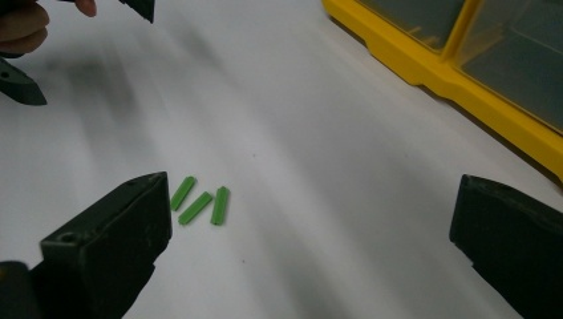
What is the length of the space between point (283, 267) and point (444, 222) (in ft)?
0.321

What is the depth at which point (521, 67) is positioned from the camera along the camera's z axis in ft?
0.544

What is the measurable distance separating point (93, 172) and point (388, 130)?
22.0 centimetres

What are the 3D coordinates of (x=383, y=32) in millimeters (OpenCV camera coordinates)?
(82, -102, 231)

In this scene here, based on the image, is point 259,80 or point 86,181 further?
point 259,80

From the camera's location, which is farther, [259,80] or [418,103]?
[259,80]

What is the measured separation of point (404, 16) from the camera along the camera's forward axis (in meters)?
0.223

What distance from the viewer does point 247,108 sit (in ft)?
0.766

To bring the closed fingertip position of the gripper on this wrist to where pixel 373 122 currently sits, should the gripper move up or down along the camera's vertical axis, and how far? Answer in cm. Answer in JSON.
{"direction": "up", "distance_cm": 3.3}

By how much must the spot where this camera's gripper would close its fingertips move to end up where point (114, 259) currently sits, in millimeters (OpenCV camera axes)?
(-45, 15, -50)

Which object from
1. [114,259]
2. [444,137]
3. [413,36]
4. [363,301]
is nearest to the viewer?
[114,259]

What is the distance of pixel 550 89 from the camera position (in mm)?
159

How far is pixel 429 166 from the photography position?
190mm

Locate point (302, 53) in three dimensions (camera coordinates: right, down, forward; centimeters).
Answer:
(1.9, -9.6, 26.4)

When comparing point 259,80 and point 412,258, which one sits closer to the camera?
point 412,258

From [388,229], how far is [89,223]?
0.153 metres

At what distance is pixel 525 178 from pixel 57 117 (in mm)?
358

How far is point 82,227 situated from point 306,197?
14.0cm

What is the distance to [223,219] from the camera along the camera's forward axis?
0.601 feet

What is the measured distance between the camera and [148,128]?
0.232 meters

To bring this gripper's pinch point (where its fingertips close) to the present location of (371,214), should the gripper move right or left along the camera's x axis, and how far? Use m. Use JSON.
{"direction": "right", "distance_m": 0.046}

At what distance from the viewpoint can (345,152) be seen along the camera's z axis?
0.202 meters

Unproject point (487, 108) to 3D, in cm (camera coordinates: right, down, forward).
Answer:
(13.4, -3.3, 18.6)

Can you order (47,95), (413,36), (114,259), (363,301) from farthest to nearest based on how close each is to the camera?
(47,95) → (413,36) → (363,301) → (114,259)

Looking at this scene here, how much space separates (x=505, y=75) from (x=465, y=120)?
0.039 metres

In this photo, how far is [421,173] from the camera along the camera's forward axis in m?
0.187

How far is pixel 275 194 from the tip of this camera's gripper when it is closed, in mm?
80
